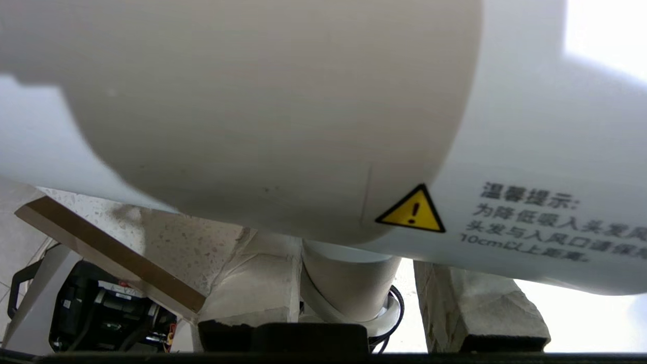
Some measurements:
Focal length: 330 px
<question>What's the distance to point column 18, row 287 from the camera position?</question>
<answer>Seen from the camera, point column 18, row 287 lies at a depth of 80.8 cm.</answer>
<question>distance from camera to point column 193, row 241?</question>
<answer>The z-distance from the camera to point column 193, row 241 is 25.9 cm.</answer>
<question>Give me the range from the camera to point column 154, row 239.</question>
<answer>In this image, the depth of point column 154, row 239 is roughly 25.6 cm.</answer>
